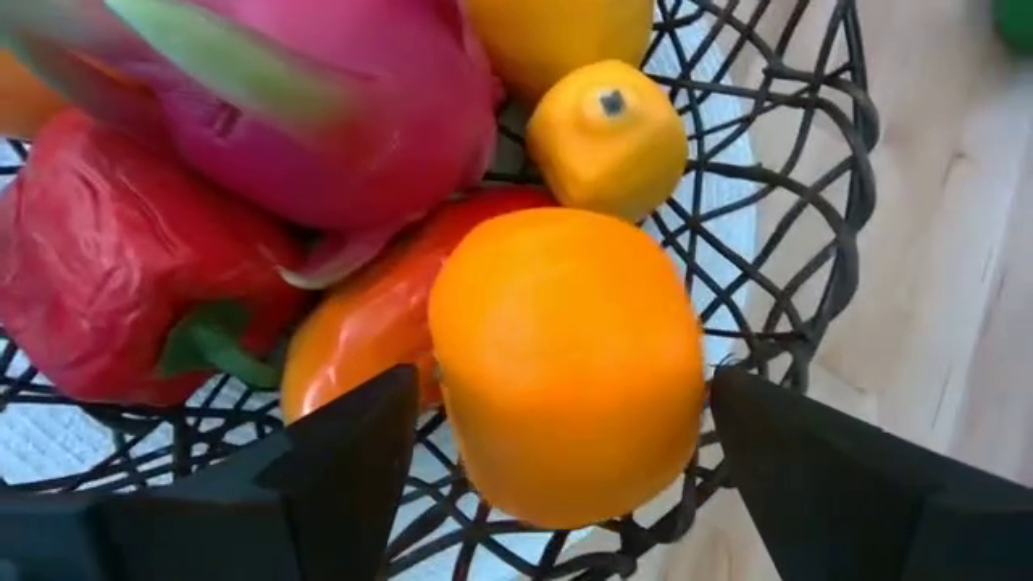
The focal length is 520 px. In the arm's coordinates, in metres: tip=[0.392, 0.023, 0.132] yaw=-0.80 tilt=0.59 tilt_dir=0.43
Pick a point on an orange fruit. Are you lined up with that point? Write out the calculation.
Orange fruit: pixel (564, 363)
Spot straight below the gripper: (569, 386)
Offset right in the picture ≈ -0.004 m
Offset up in the picture ≈ 0.005 m
Picture right, in the arm's axes = (cos(yaw), sin(yaw)) = (cos(-0.80), sin(-0.80)) = (0.697, -0.717)
Picture up, in the arm's axes = (-sin(yaw), cos(yaw)) = (0.717, 0.697)
Move = offset right × picture right + offset up × picture up = -0.004 × (0.697, -0.717) + 0.005 × (0.717, 0.697) = (0.001, 0.006) m
Target = tip + move = (0.392, 0.023) + (0.001, 0.006) = (0.393, 0.029) m
Length of the move = √(0.001² + 0.006²) = 0.006 m
Lined up (within 0.02 m)? 0.006 < 0.02, so yes
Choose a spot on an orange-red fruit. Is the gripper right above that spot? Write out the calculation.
Orange-red fruit: pixel (349, 363)
Spot straight below the gripper: (569, 386)
Offset right in the picture ≈ -0.050 m
Offset up in the picture ≈ 0.008 m
Picture right, in the arm's axes = (cos(yaw), sin(yaw)) = (cos(-0.80), sin(-0.80)) = (0.697, -0.717)
Picture up, in the arm's axes = (-sin(yaw), cos(yaw)) = (0.717, 0.697)
Move = offset right × picture right + offset up × picture up = -0.050 × (0.697, -0.717) + 0.008 × (0.717, 0.697) = (-0.029, 0.041) m
Target = tip + move = (0.392, 0.023) + (-0.029, 0.041) = (0.363, 0.064) m
Length of the move = √((-0.029)² + 0.041²) = 0.050 m
Lined up (within 0.02 m)? 0.050 ≥ 0.02, so no
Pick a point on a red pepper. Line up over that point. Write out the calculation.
Red pepper: pixel (112, 276)
Spot straight below the gripper: (569, 386)
Offset right in the picture ≈ -0.107 m
Offset up in the picture ≈ 0.029 m
Picture right, in the arm's axes = (cos(yaw), sin(yaw)) = (cos(-0.80), sin(-0.80)) = (0.697, -0.717)
Picture up, in the arm's axes = (-sin(yaw), cos(yaw)) = (0.717, 0.697)
Move = offset right × picture right + offset up × picture up = -0.107 × (0.697, -0.717) + 0.029 × (0.717, 0.697) = (-0.054, 0.097) m
Target = tip + move = (0.392, 0.023) + (-0.054, 0.097) = (0.338, 0.120) m
Length of the move = √((-0.054)² + 0.097²) = 0.111 m
Lined up already (within 0.02 m)? 0.111 ≥ 0.02, so no
